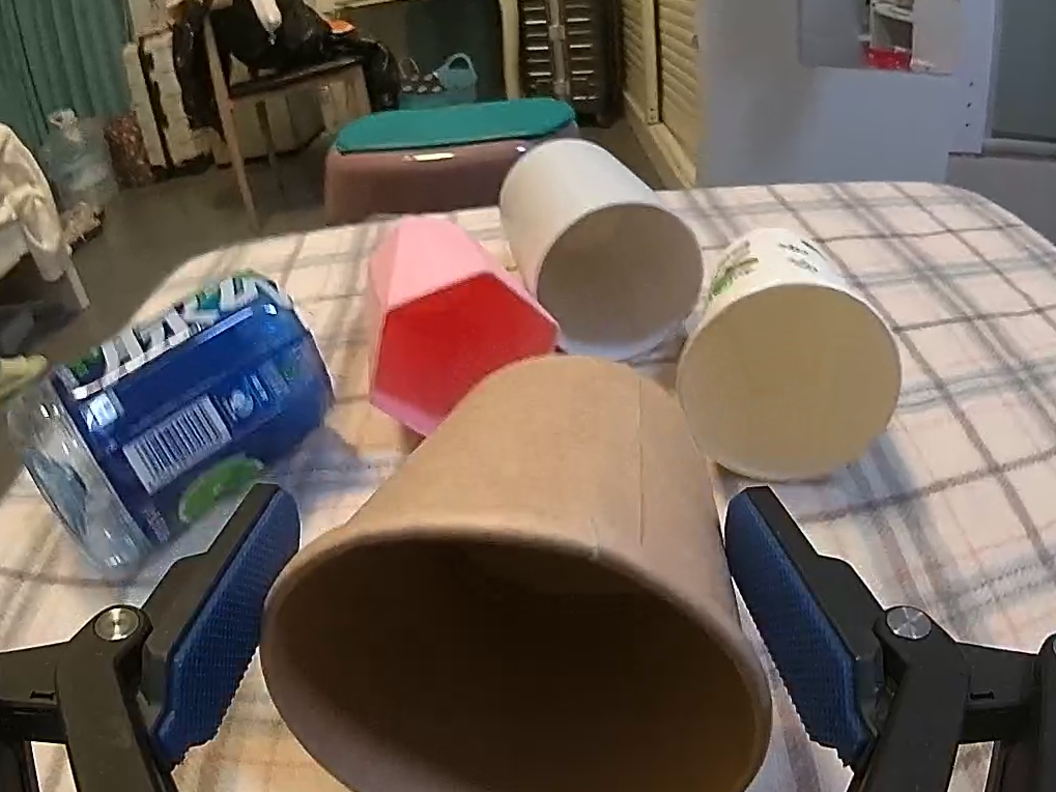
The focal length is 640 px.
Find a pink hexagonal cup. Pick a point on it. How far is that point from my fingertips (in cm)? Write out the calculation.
Where the fingertips would meet: pixel (509, 491), depth ≈ 13.1 cm
Pink hexagonal cup: pixel (451, 318), depth ≈ 21.2 cm
Forward = object depth - fingertip depth = 21.2 - 13.1 = 8.1 cm
Right of the fingertips ≈ -1.9 cm
Down from the fingertips ≈ -3.7 cm
Straight-line distance = sqrt(forward^2 + right^2 + down^2) = sqrt(8.1^2 + (-1.9)^2 + (-3.7)^2) = 9.1 cm
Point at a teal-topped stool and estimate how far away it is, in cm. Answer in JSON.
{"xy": [445, 159], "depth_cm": 71.4}
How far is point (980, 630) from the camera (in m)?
0.13
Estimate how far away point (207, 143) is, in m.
2.49
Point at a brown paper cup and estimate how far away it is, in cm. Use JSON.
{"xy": [514, 650], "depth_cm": 13.8}
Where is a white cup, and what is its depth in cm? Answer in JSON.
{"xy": [600, 253], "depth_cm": 24.1}
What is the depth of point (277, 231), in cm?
183.4
